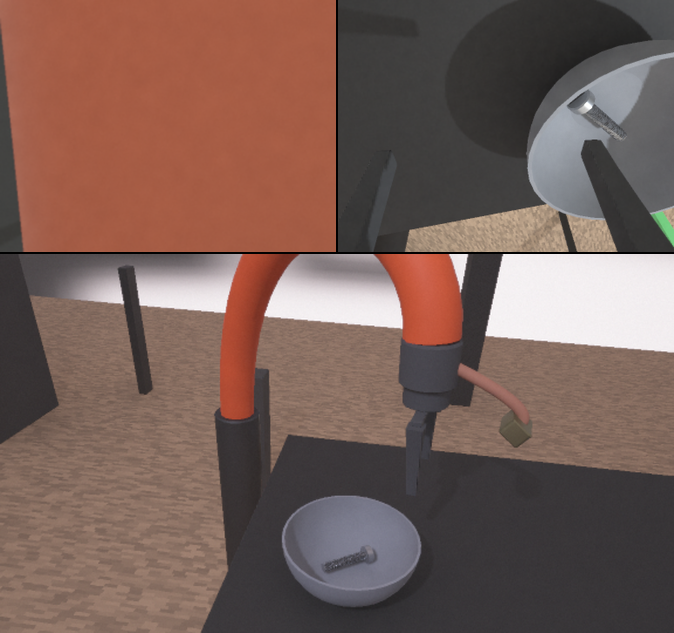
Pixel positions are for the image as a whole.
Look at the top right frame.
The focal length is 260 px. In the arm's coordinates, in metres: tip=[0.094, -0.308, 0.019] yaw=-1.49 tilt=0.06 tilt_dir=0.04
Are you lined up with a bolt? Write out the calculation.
Bolt: pixel (596, 114)
Spot straight below the gripper: (483, 52)
Gap right in the image ~ 0.093 m
Gap up in the image ~ -0.052 m
Image right, in the arm's axes = (cos(yaw), sin(yaw)) = (cos(-1.49), sin(-1.49)) = (0.081, -0.997)
Image up, in the arm's axes = (-sin(yaw), cos(yaw)) = (0.997, 0.081)
Move = gap right * image right + gap up * image up = 0.093 * (0.081, -0.997) + (-0.052) * (0.997, 0.081) = (-0.044, -0.097) m
Goal = tip + move = (0.094, -0.308) + (-0.044, -0.097) = (0.050, -0.405) m
Distance to move = sqrt((-0.044)**2 + (-0.097)**2) = 0.107 m
Lined up (within 0.02 m)? 0.107 >= 0.02, so no
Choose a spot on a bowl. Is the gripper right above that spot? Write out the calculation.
Bowl: pixel (662, 119)
Spot straight below the gripper: (483, 52)
Gap right in the image ~ 0.163 m
Gap up in the image ~ -0.070 m
Image right, in the arm's axes = (cos(yaw), sin(yaw)) = (cos(-1.49), sin(-1.49)) = (0.081, -0.997)
Image up, in the arm's axes = (-sin(yaw), cos(yaw)) = (0.997, 0.081)
Move = gap right * image right + gap up * image up = 0.163 * (0.081, -0.997) + (-0.070) * (0.997, 0.081) = (-0.057, -0.168) m
Goal = tip + move = (0.094, -0.308) + (-0.057, -0.168) = (0.037, -0.476) m
Distance to move = sqrt((-0.057)**2 + (-0.168)**2) = 0.177 m
Lined up (within 0.02 m)? 0.177 >= 0.02, so no
